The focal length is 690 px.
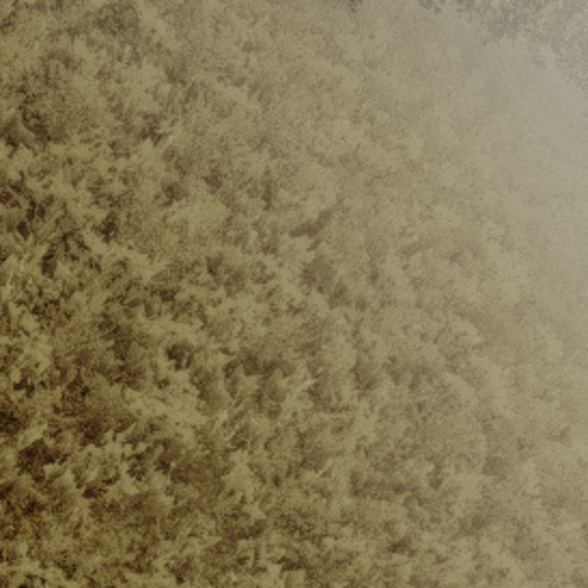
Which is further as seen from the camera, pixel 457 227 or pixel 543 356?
pixel 457 227

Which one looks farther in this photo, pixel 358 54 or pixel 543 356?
pixel 358 54

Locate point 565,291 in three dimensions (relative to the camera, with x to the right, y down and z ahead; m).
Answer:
(4.42, 0.02, 11.10)

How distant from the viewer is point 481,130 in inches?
528

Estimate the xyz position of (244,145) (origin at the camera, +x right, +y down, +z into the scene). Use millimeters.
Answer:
(-526, -1590, 8121)

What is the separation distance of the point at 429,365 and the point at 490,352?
1227mm

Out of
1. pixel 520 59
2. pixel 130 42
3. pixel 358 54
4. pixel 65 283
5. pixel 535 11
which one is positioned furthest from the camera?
pixel 520 59

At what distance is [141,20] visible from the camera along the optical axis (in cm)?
789

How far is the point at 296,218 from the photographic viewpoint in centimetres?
782

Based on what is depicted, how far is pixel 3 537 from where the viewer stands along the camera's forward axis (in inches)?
164

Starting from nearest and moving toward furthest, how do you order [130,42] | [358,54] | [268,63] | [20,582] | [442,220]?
[20,582], [130,42], [268,63], [442,220], [358,54]

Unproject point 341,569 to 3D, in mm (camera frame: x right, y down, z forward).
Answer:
(372, 2136, 5041)

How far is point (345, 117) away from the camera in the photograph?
975 cm

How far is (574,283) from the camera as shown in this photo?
11.4 m

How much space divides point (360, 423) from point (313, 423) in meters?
0.45

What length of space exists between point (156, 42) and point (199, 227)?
2426 millimetres

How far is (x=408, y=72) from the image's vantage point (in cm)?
1179

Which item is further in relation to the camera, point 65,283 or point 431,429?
point 431,429

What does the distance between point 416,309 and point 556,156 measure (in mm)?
9255

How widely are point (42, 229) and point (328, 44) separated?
23.3 ft

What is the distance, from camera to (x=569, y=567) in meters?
6.80

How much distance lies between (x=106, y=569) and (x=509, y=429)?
193 inches

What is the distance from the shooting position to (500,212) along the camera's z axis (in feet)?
36.7
